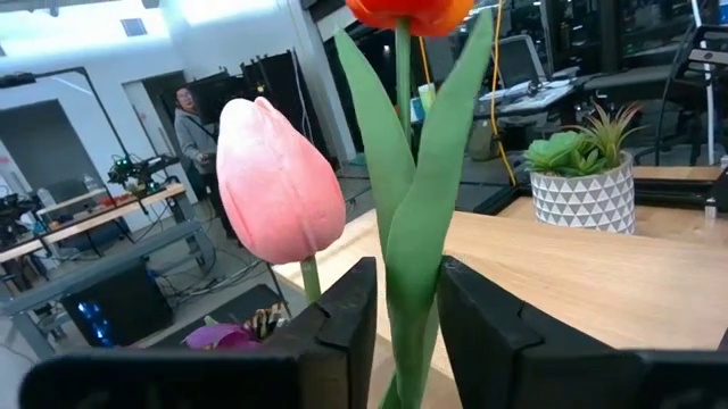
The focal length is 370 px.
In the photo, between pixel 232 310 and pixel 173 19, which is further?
pixel 173 19

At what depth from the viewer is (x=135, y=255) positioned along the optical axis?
2502 mm

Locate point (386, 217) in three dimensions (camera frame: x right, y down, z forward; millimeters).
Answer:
(5, 3, 106)

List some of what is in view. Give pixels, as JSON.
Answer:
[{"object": "orange tulip", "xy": [412, 11]}]

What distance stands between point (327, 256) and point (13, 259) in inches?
113.68

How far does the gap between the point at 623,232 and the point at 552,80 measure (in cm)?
213.8

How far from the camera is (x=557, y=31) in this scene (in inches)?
114.29

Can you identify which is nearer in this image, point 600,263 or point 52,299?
point 600,263

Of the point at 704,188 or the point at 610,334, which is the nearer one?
the point at 610,334

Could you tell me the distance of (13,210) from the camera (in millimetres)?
2428

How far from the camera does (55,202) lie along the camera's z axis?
2415mm

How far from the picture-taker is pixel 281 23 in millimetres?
4284

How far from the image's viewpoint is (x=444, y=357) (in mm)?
238

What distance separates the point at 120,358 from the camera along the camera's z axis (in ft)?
0.117

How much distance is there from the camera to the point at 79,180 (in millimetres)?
2612

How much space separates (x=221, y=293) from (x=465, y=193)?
216.0 centimetres

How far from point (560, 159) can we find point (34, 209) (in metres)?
3.089

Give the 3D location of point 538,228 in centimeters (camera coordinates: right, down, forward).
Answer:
(16.6, 2.1, 35.5)
